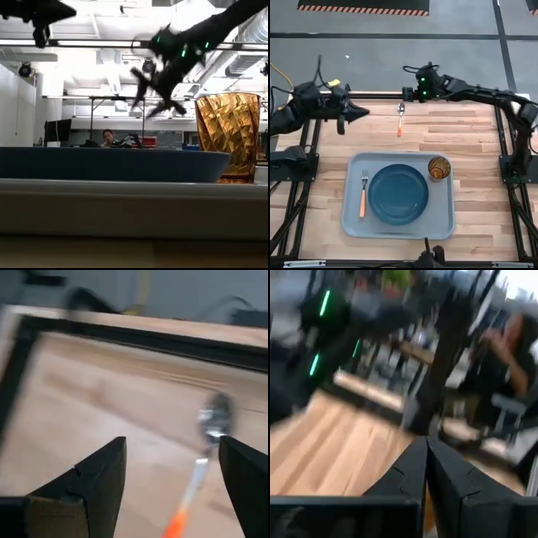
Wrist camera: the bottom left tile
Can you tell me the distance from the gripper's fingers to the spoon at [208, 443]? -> 15.3 cm
